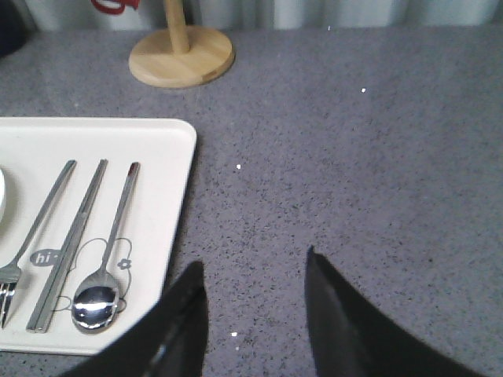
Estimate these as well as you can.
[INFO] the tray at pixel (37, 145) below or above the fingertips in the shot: above
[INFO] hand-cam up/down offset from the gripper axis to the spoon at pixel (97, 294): 0.125 m down
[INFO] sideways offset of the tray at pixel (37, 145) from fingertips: 0.248 m left
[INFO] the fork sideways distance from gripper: 0.201 m left
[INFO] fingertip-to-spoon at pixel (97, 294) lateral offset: 0.126 m left
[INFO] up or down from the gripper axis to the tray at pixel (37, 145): down
